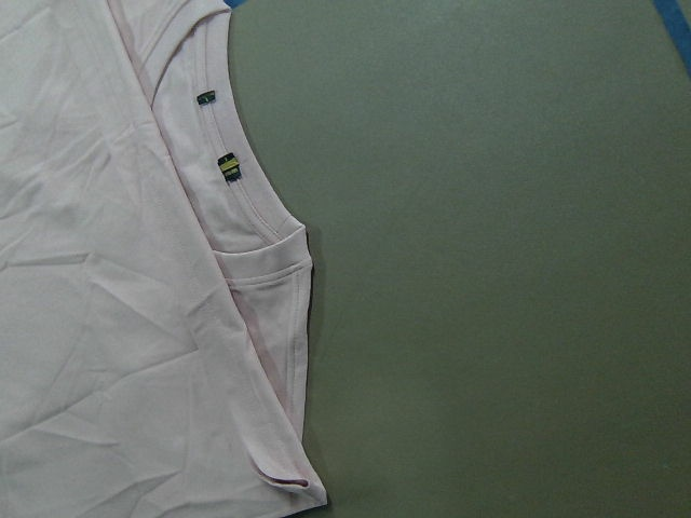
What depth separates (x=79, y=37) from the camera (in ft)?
1.165

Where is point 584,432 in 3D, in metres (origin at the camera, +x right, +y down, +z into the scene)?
(0.121, 0.089, 0.254)

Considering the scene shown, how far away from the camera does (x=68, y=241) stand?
34.6cm

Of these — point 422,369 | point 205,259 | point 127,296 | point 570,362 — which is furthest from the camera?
point 127,296

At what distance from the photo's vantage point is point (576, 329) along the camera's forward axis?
0.847 feet

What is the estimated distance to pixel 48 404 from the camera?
342 millimetres

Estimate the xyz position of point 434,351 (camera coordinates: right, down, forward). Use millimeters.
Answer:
(49, 52, 277)

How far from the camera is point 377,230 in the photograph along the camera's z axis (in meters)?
0.290

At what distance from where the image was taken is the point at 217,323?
0.307 metres

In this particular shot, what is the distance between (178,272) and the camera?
317 millimetres

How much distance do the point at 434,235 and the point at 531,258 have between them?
0.174ft

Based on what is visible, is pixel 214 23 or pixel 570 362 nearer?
pixel 570 362

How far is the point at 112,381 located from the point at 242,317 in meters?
0.102

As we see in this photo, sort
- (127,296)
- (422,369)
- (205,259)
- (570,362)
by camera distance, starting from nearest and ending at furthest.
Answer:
(570,362)
(422,369)
(205,259)
(127,296)

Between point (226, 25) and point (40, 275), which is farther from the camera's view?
point (40, 275)

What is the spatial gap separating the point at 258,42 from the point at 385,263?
6.45 inches

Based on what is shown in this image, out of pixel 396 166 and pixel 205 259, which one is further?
pixel 205 259

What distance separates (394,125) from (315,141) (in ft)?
0.161

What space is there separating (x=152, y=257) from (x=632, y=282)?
11.08 inches

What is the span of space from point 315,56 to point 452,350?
194mm

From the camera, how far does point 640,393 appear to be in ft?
0.815

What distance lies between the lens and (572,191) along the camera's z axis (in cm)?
26.3

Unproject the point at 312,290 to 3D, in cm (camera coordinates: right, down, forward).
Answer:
(-2.1, 2.0, 29.9)
